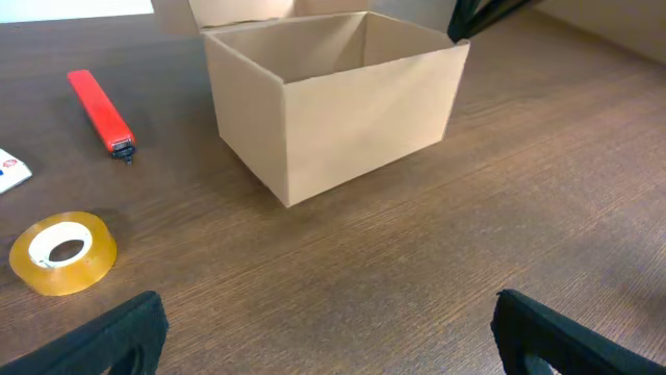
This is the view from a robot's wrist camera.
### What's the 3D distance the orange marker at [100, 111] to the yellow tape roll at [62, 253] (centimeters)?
12.7 cm

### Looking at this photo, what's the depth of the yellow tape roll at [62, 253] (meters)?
0.235 m

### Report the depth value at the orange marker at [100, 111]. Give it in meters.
0.292 m

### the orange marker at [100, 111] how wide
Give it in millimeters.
22 mm

